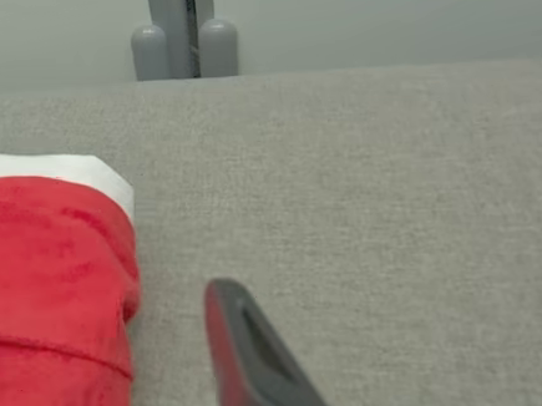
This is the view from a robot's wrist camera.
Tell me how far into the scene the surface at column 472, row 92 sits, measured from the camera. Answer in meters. 0.36 m
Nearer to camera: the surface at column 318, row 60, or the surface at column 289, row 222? The surface at column 289, row 222
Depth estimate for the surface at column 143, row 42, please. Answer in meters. 0.64 m
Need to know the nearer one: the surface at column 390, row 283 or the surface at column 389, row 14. The surface at column 390, row 283
